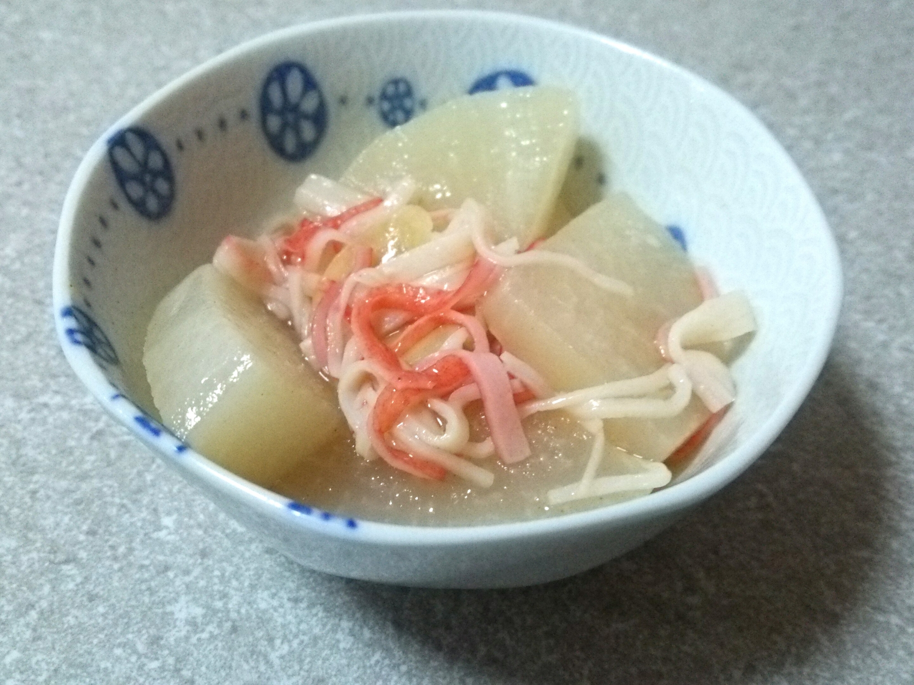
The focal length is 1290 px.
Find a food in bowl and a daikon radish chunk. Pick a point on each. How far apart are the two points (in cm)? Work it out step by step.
Food in bowl: pixel (449, 332), depth ≈ 21.3 cm
Daikon radish chunk: pixel (601, 318), depth ≈ 21.2 cm
Offset across the image ≈ 2.5 cm
Depth offset = 21.3 - 21.2 = 0.1 cm
Distance = √(offset across the image² + depth offset²) = √(2.5² + 0.1²) = 2.5 cm
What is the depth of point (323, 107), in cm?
24.8
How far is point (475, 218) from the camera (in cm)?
22.7
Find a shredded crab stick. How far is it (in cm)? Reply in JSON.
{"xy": [451, 373], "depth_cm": 20.5}
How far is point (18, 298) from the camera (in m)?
0.256
